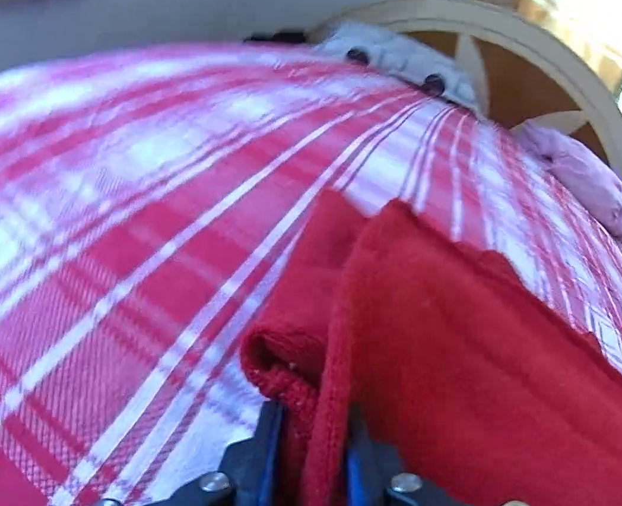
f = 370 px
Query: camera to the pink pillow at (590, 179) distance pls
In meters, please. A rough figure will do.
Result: 0.94 m.
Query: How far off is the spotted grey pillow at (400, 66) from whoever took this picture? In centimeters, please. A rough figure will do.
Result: It's 107 cm away.
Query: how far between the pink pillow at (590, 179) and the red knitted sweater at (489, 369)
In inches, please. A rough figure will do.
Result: Roughly 47 in.
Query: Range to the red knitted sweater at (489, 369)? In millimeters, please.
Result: Approximately 168 mm.
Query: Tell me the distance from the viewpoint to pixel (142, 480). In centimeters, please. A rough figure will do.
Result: Approximately 9 cm.
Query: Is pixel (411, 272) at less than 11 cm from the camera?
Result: No.
